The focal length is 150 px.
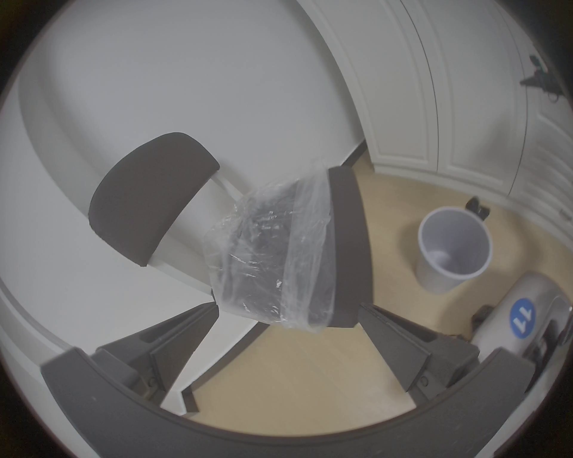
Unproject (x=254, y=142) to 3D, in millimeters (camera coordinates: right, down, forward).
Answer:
(-143, -391, 637)

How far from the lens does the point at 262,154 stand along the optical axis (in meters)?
0.68

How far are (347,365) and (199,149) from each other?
0.89 metres

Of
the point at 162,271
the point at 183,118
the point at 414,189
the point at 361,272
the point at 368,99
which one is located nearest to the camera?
the point at 361,272

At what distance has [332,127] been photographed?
847 millimetres

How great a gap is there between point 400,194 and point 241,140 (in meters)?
0.85

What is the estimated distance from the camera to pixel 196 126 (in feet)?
1.57

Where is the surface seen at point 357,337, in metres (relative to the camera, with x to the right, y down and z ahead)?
(0.264, 0.401, 0.466)

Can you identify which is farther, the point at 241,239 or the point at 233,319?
the point at 233,319

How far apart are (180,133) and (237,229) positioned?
1.178 ft

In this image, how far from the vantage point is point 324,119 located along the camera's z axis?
794 millimetres

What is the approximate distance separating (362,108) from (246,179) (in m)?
0.69

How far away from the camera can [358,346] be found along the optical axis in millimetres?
443

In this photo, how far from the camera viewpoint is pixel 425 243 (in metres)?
0.42

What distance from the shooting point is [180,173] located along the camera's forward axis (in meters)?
0.35

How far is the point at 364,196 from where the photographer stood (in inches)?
33.03

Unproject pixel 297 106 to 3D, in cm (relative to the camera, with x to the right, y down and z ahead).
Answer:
(5.9, -64.5, 67.3)

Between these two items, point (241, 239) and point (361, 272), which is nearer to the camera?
point (361, 272)

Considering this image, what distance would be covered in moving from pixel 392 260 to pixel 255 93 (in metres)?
0.94

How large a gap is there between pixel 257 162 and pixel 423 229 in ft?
2.29

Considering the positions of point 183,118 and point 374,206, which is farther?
point 374,206

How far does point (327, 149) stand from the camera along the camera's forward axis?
883 millimetres

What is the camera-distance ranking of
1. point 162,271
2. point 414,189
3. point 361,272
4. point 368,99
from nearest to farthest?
point 361,272 → point 162,271 → point 368,99 → point 414,189
